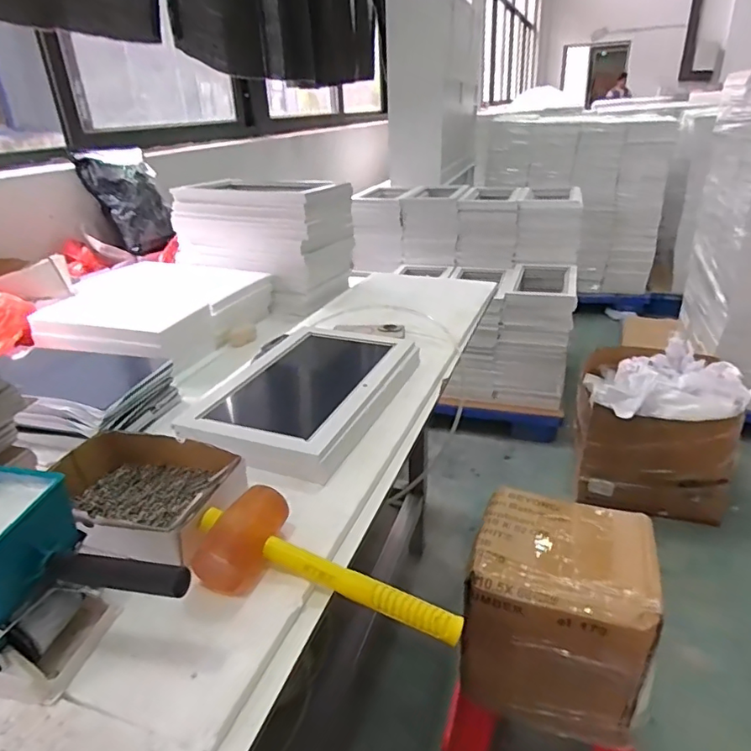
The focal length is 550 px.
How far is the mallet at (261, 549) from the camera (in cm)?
60.9
